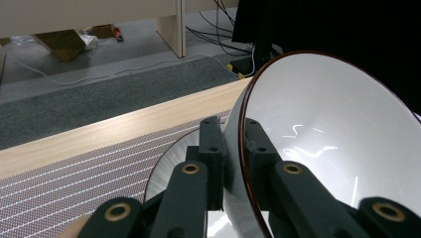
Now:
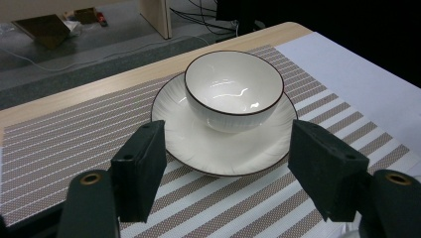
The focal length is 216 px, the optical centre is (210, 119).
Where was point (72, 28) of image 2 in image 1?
[89, 42]
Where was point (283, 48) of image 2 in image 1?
hidden
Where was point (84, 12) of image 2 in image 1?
[102, 27]
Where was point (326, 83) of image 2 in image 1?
hidden
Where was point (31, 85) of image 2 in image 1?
[40, 98]
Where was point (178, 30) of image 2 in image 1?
[192, 49]
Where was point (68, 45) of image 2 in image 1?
[82, 58]
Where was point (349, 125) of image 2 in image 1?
hidden
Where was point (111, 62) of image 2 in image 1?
[122, 79]
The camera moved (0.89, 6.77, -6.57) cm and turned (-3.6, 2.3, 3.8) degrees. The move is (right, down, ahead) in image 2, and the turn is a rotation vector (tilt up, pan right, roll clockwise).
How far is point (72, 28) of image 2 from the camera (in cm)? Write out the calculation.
In image 1: (89, 42)
Lens distortion: small
Corrected for the turn = (89, 42) rotated by (3.6, -2.3, -3.8) degrees = (69, 33)
Parallax in y = 33 − 28 = 5 px, too small to triangulate
Depth by eye ≈ 165.0 cm
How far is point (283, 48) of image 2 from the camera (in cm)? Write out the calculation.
In image 1: hidden, so can't triangulate
Depth by eye ≈ 43.3 cm
